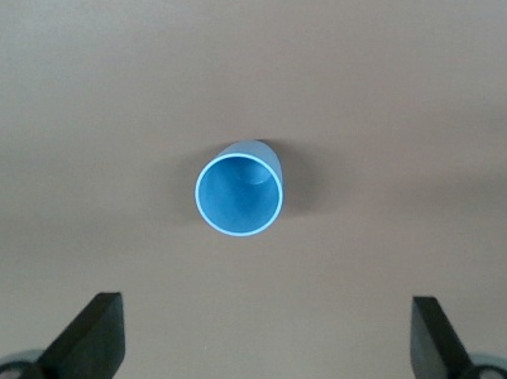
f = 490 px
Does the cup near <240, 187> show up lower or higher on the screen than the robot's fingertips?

Higher

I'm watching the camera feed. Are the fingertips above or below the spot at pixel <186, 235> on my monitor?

Below

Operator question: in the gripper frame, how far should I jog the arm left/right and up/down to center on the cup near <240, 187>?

Left by 5.3 centimeters / down by 4.3 centimeters

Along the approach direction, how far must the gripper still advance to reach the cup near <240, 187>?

35.5 centimeters

